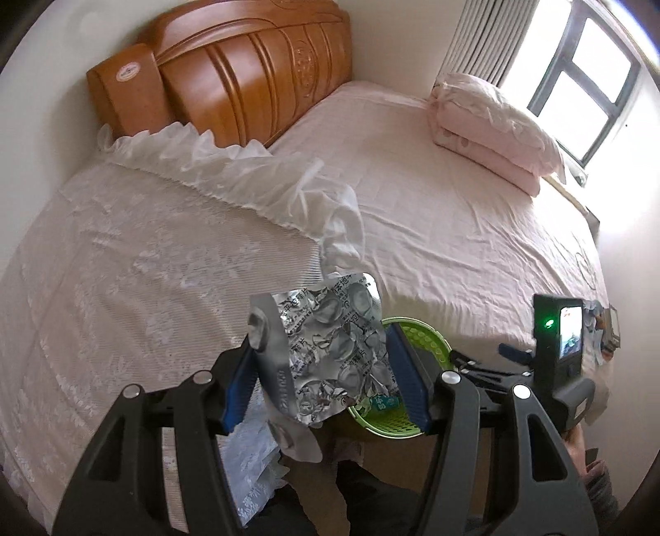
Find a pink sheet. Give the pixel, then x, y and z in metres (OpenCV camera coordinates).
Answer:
[432, 206], at (0.355, -0.206, 0.775)

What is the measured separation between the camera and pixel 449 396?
68 mm

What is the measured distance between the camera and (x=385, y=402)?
64.6 cm

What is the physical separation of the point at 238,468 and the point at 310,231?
27.5cm

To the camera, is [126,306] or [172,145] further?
[172,145]

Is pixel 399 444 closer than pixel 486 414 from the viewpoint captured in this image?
No

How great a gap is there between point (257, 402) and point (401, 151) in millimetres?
994

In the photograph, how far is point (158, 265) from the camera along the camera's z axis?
8.70 inches

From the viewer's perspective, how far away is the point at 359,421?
0.422m

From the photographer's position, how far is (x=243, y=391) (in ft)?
0.269

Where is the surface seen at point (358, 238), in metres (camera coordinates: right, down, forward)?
(0.039, -0.037, 0.302)

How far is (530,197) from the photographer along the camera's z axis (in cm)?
96.9

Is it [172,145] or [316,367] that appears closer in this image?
[316,367]

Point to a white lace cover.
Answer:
[144, 268]

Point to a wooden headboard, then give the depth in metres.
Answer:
[248, 74], 0.546 metres

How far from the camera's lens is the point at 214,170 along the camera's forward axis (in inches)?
10.95

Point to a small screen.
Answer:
(564,350)

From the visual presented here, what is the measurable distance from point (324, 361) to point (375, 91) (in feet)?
5.214

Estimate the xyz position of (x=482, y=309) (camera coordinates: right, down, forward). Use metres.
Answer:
(0.430, 0.112, 0.597)

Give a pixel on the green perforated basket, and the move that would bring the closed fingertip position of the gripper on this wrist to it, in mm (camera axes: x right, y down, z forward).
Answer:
[417, 333], offset (217, 119, 433)

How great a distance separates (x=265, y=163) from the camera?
0.902 feet

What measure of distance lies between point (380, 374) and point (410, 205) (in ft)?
2.400
